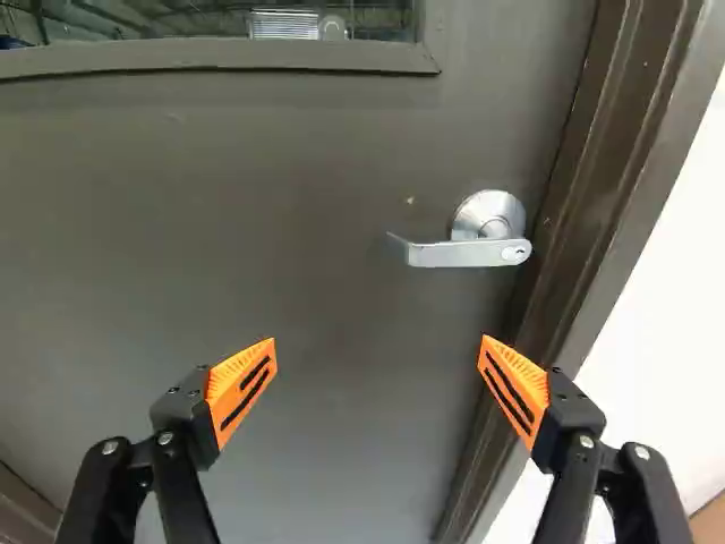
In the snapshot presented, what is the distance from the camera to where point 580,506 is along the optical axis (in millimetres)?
82

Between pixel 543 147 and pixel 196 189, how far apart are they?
36.6cm

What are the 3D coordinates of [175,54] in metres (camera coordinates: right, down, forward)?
(-0.167, -0.193, 0.220)

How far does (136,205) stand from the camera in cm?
28.1

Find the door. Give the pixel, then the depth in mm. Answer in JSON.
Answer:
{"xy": [283, 204], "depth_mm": 291}

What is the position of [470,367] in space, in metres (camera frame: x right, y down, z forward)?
(0.158, 0.136, 0.434)

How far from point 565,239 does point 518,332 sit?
136 mm

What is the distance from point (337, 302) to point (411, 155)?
196 millimetres

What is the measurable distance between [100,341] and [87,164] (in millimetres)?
242

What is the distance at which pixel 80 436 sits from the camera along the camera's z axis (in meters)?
0.460

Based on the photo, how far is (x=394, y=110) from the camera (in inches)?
10.10

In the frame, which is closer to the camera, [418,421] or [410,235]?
[410,235]

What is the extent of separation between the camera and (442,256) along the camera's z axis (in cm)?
25.8

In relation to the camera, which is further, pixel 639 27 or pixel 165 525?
pixel 639 27

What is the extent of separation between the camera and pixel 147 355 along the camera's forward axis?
1.242ft

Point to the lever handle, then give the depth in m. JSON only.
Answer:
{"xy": [448, 253], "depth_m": 0.256}

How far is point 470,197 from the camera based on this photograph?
300 millimetres

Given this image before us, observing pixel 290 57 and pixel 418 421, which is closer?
pixel 290 57

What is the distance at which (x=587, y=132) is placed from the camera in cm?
24.9
